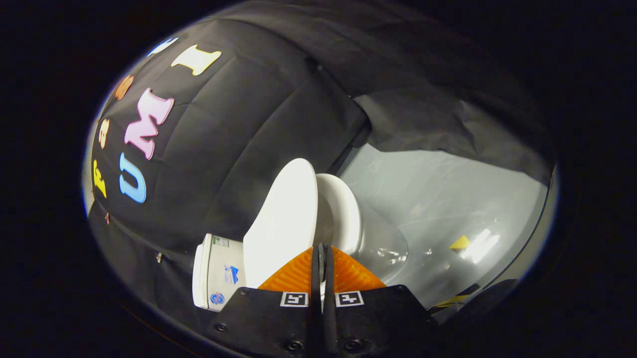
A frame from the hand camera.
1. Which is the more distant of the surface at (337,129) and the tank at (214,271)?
the surface at (337,129)
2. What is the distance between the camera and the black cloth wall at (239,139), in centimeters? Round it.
62 centimeters
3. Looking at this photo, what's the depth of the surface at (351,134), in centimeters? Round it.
86 centimeters
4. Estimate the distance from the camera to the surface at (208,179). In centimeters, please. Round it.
65 centimeters
